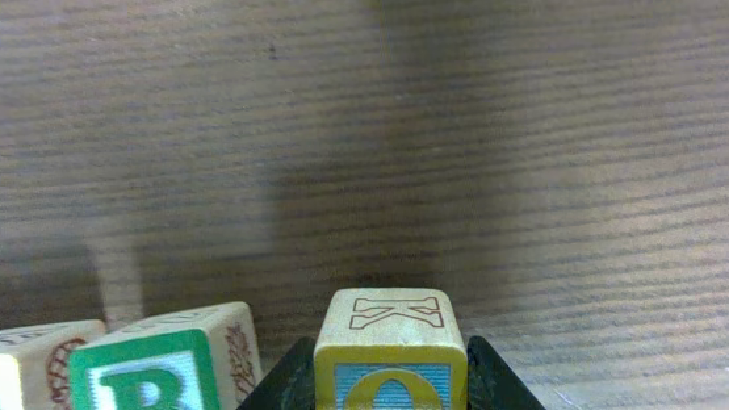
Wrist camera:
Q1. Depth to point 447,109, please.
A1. About 11.9 cm.

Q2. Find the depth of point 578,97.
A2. About 11.8 cm.

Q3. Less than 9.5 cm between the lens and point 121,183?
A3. No.

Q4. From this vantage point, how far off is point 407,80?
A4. About 12.0 cm.

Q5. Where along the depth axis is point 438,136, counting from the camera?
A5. About 11.9 cm.

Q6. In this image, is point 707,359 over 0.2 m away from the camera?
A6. No.

